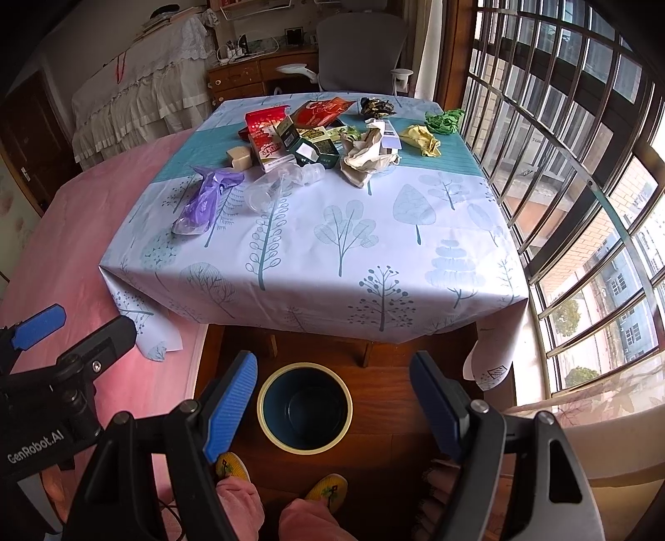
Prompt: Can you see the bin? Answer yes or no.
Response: Yes.

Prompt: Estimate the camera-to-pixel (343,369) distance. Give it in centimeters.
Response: 85.7cm.

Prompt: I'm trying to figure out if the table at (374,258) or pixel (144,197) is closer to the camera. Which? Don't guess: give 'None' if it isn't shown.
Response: The table at (374,258).

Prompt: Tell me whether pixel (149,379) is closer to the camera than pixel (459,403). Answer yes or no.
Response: No.

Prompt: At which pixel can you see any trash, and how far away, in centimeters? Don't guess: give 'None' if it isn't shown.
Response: (325,140), 36.4cm

